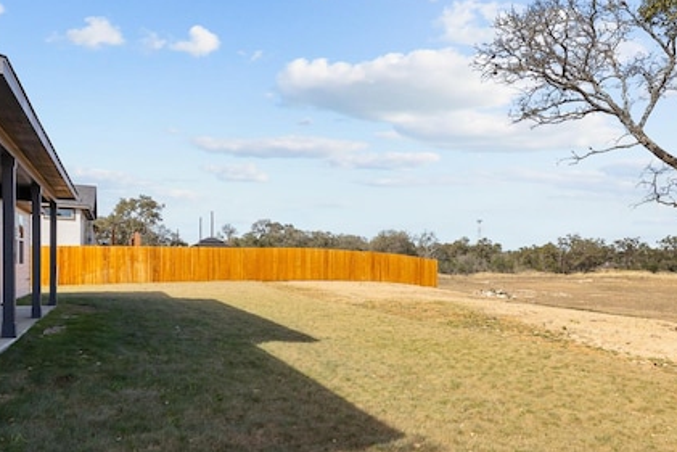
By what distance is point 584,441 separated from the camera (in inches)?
165

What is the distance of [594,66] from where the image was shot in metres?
12.5

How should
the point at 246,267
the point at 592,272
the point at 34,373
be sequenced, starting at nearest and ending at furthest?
the point at 34,373 < the point at 246,267 < the point at 592,272

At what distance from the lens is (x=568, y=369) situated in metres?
7.02

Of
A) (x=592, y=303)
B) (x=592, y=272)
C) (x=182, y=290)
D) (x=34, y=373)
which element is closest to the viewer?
(x=34, y=373)

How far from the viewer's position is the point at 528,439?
4.22m

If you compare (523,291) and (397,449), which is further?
(523,291)

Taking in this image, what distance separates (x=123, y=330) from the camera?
27.9ft

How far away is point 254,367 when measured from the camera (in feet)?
21.2

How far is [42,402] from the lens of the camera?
4516 mm

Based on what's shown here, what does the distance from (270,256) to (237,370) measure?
2133cm

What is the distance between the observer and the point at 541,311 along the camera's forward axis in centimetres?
1491

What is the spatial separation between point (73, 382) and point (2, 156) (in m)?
3.37

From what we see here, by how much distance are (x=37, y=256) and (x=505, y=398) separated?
820cm

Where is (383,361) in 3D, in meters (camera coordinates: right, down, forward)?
(0.60, 1.79, 7.28)

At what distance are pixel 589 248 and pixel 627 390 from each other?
5440 centimetres

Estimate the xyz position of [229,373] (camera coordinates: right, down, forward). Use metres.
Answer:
(-1.17, 1.60, 6.01)

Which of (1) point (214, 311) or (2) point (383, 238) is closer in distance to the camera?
(1) point (214, 311)

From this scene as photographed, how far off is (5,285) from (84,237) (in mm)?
26769

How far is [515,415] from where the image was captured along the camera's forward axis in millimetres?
4887

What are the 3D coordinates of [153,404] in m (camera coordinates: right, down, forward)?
(-1.55, 1.51, 4.71)

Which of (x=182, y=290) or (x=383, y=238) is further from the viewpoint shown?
(x=383, y=238)

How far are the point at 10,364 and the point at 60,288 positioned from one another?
1634 cm
